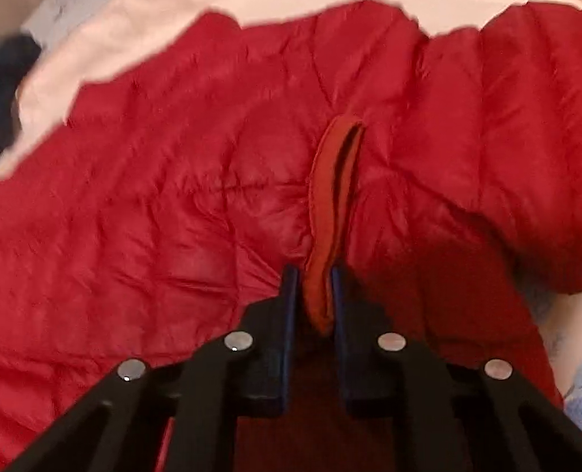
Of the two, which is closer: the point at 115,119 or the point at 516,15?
the point at 516,15

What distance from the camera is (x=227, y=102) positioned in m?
0.185

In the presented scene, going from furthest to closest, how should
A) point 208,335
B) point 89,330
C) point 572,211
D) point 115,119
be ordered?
1. point 115,119
2. point 89,330
3. point 208,335
4. point 572,211

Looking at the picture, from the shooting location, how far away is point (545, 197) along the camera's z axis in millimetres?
92

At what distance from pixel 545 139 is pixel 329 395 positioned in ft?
0.378

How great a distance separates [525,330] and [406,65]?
12.4 centimetres

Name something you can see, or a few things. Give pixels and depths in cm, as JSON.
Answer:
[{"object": "red puffer jacket", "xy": [200, 178], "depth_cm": 16.4}, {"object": "cuff", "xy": [333, 190], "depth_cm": 12.6}]

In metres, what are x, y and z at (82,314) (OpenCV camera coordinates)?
(-0.107, 0.044, 0.155)

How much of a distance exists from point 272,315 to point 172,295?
0.063 metres

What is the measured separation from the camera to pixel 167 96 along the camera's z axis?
0.732 ft

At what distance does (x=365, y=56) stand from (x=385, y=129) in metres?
0.049

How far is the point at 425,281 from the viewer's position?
0.102 m

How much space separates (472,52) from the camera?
0.132 meters

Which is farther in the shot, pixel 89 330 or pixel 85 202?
pixel 85 202

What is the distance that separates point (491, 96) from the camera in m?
0.115

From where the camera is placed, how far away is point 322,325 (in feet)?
0.351

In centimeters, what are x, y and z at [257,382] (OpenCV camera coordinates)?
(-0.8, 3.2, 7.1)

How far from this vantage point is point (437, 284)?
10.0 centimetres
